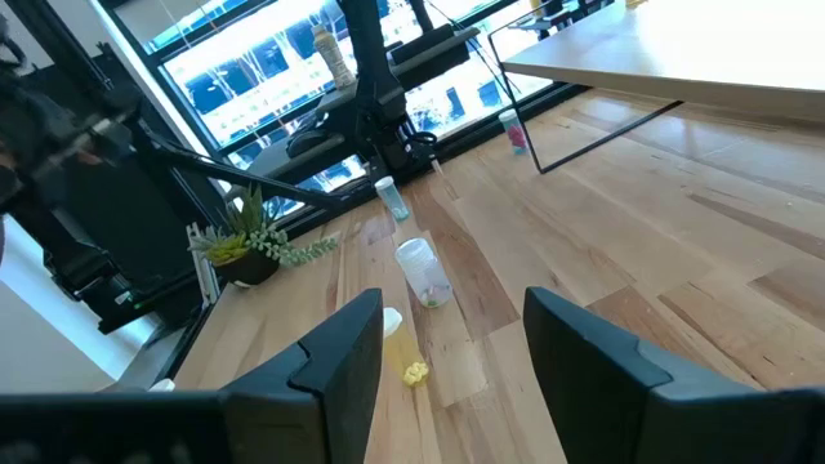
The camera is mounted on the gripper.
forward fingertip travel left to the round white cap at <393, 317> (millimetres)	163
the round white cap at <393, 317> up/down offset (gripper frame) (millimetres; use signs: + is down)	106
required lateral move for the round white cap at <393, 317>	left
